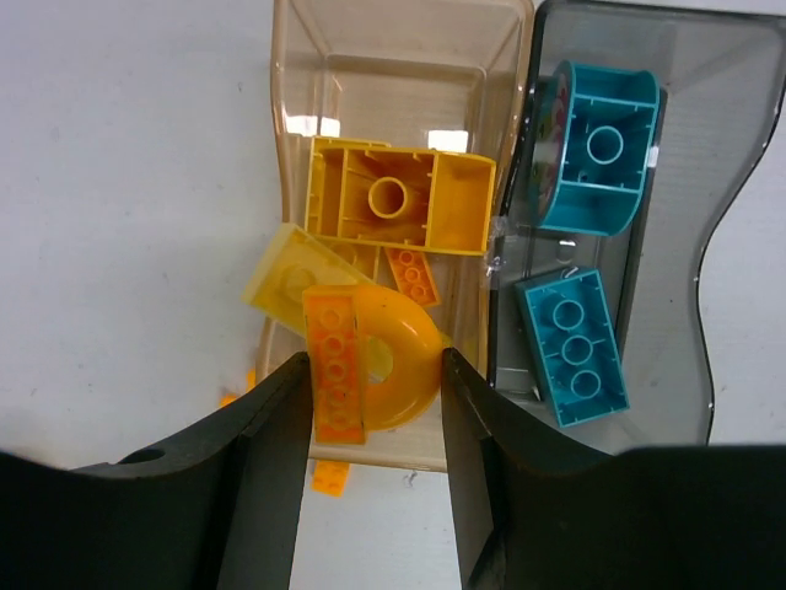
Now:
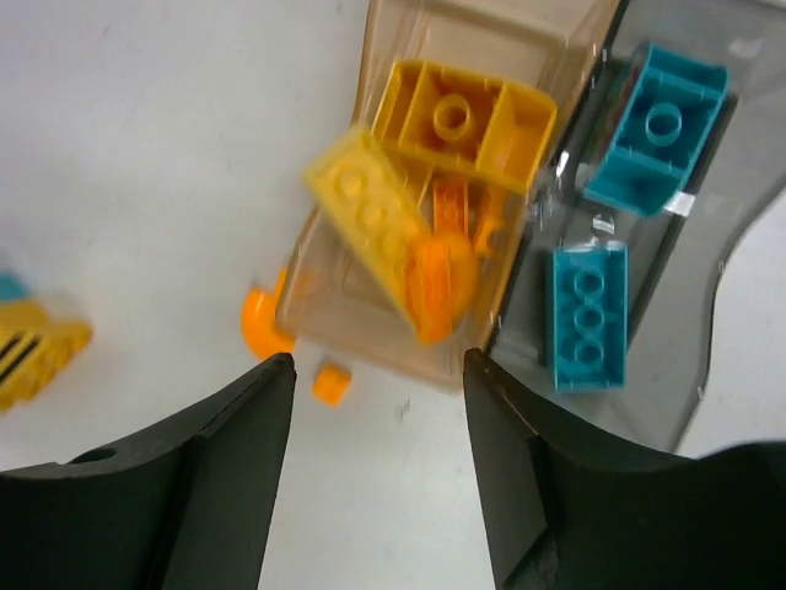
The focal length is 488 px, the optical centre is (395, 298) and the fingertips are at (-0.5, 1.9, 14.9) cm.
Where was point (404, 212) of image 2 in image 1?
[362, 288]
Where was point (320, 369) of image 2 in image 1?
[316, 464]
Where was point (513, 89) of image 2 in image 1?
[446, 155]
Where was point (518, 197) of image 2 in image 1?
[477, 256]
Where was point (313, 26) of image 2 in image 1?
[217, 114]
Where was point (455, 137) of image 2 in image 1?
[396, 214]
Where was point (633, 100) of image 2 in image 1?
[569, 127]
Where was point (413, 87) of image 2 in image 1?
[339, 169]
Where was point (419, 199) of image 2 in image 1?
[374, 273]
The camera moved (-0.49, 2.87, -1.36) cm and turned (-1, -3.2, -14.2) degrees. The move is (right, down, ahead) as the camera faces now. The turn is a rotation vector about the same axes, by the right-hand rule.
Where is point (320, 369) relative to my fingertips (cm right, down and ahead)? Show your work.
Match in image 1: (316, 464)
Lens distortion: small
Corrected for the turn = (316, 464) rotated by (1, 3.2, 14.2) degrees = (307, 432)
Parallax in y = 432 - 369 = 63 px
Pixels from centre = 432 - 298 = 134 px
Depth = (focal length · move down - pixels from centre · move ahead) / parallax = (488 · 2.87 - 134 · (-1.36)) / 63 = (1400.56 - (-182.24)) / 63 = 1582.8 / 63 = 25.1 cm
Right of the camera = (x - centre x) · depth / focal length = (320 - 395) · 25.1 / 488 = -3.9 cm
Down from the camera = (y - centre y) · depth / focal length = (369 - 298) · 25.1 / 488 = 3.7 cm
Offset = (right, down, depth) - fingertips = (-3.9, 3.7, 25.1) - (-0.5, 1.9, 14.9) = (-3.4, 1.8, 10.2) cm
Between the fingers? no
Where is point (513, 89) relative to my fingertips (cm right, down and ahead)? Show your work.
Match in image 1: (446, 155)
Lens distortion: small
Corrected for the turn = (446, 155) rotated by (1, 3.2, 14.2) degrees = (509, 165)
Parallax in y = 165 - 89 = 76 px
Pixels from centre = 165 - 298 = -133 px
Depth = (focal length · move down - pixels from centre · move ahead) / parallax = (488 · 2.87 - (-133) · (-1.36)) / 76 = (1400.56 - 180.88) / 76 = 1219.68 / 76 = 16.0 cm
Right of the camera = (x - centre x) · depth / focal length = (513 - 395) · 16.0 / 488 = 3.9 cm
Down from the camera = (y - centre y) · depth / focal length = (89 - 298) · 16.0 / 488 = -6.9 cm
Offset = (right, down, depth) - fingertips = (3.9, -6.9, 16.0) - (-0.5, 1.9, 14.9) = (4.4, -8.8, 1.1) cm
Between the fingers? no
